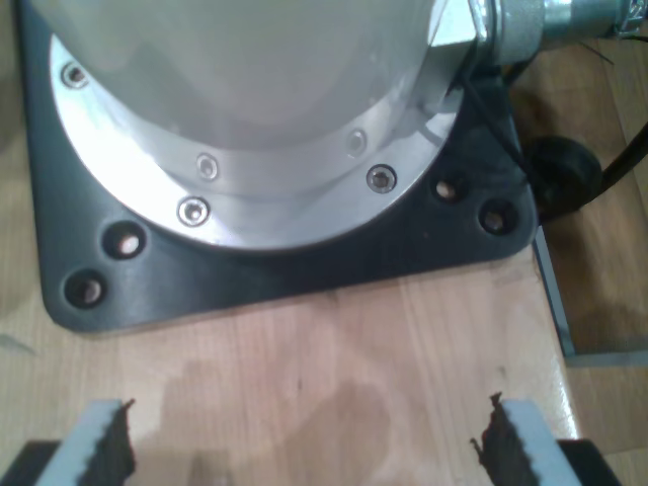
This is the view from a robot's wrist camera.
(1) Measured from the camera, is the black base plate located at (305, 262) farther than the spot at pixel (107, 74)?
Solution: yes
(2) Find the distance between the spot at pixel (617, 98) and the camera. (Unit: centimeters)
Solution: 101.8 cm
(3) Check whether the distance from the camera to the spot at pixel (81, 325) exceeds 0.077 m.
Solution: yes
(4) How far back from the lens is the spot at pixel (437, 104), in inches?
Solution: 7.0 in
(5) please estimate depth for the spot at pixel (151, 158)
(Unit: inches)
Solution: 6.9 in
